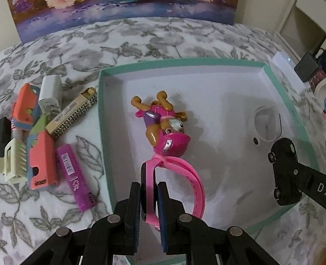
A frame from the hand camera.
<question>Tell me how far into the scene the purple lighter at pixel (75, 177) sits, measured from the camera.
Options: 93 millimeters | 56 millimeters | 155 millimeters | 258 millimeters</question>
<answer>155 millimeters</answer>
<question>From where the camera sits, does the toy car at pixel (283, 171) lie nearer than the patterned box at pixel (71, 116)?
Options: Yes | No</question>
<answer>Yes</answer>
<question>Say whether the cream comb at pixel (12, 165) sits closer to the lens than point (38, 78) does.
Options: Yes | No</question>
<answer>Yes</answer>
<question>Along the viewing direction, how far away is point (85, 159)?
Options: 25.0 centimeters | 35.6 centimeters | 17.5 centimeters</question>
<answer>17.5 centimeters</answer>
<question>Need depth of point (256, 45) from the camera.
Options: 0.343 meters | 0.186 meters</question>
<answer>0.343 meters</answer>
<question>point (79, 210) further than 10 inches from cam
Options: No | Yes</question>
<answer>No</answer>
